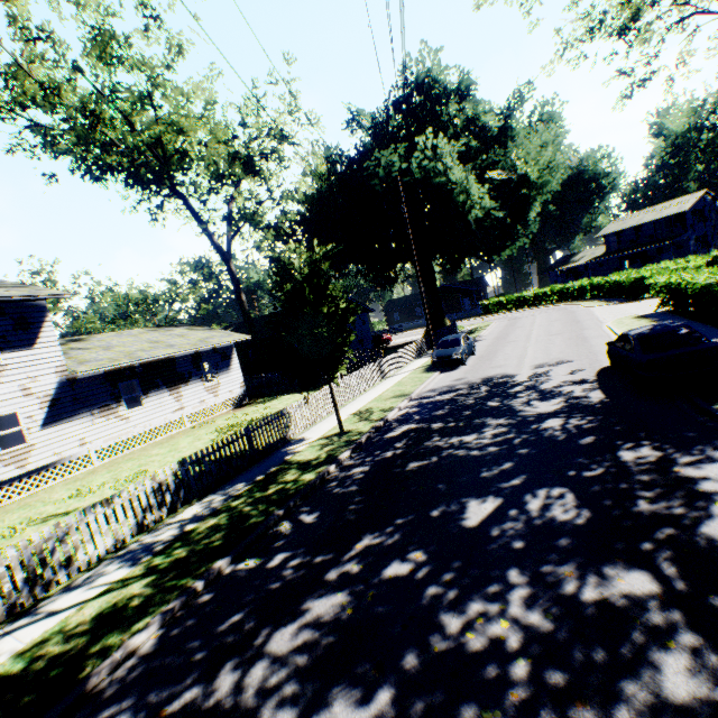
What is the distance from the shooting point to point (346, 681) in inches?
162

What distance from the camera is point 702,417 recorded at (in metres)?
8.22

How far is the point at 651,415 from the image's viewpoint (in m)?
8.97

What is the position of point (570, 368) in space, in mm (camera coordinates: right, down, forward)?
(8790, 396, 14922)

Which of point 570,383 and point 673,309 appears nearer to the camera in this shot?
point 570,383

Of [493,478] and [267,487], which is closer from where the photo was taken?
[493,478]

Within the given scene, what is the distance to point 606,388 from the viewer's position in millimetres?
11594

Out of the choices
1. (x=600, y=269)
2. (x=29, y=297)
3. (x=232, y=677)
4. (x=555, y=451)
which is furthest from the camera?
(x=600, y=269)

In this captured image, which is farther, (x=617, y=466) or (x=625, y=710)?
(x=617, y=466)

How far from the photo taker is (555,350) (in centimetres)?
1902

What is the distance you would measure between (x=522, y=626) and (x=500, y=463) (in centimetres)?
429

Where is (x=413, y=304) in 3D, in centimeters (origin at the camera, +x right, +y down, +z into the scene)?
(1119, -1119, 7381)

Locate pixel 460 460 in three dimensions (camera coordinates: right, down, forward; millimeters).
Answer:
(2523, 2523, 8922)

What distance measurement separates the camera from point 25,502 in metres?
14.2

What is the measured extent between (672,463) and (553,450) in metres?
2.10

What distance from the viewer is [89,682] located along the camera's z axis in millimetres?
4801

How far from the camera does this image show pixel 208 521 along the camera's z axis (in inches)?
340

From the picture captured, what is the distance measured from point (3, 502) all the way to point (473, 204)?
3556 cm

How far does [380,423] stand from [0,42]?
33553 millimetres

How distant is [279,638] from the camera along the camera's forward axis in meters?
4.91

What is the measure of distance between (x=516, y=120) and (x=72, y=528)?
152ft

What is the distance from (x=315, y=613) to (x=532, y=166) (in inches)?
1463

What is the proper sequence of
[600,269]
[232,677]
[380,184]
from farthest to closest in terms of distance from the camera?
[600,269]
[380,184]
[232,677]
